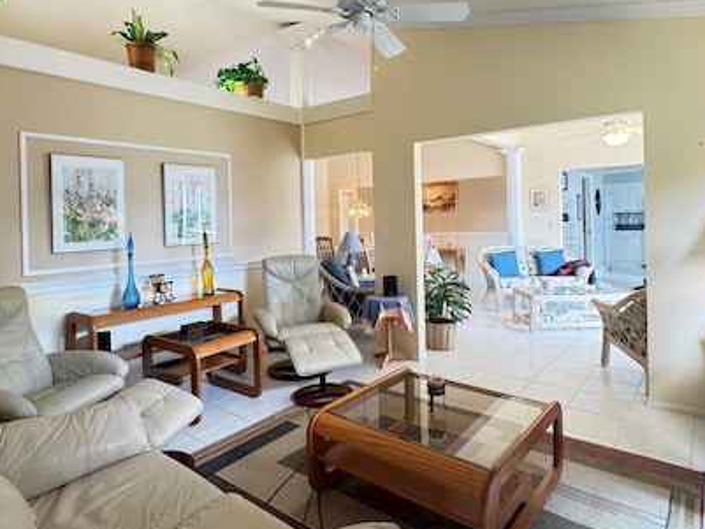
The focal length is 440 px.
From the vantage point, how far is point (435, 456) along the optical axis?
1908 mm

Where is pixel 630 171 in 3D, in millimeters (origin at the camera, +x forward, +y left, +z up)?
(9305, -6105, 2088)

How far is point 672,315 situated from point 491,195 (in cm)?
521

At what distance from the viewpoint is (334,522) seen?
2080mm

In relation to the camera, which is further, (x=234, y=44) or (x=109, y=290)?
(x=234, y=44)

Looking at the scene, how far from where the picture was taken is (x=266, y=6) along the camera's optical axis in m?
2.36

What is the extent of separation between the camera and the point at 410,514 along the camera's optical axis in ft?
6.99

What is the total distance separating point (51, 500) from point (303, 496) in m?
1.08

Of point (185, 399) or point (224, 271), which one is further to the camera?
point (224, 271)

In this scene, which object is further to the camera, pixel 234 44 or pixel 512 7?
pixel 234 44

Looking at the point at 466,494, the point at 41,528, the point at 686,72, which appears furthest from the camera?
the point at 686,72

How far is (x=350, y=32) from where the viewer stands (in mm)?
5178

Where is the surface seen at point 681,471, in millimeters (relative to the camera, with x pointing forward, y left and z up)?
(2415, -1742, -1078)

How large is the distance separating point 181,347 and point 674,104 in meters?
3.83

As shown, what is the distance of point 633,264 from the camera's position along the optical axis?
1030 cm

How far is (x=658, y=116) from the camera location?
9.45 feet

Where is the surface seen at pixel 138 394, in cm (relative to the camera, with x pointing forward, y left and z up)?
(229, 107, -63)

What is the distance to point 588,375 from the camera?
12.4 feet

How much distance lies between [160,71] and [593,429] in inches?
196

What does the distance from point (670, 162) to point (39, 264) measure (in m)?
4.49

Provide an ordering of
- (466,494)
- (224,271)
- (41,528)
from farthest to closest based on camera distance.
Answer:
(224,271) > (466,494) > (41,528)

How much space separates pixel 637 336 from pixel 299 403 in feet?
8.49

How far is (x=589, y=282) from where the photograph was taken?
244 inches
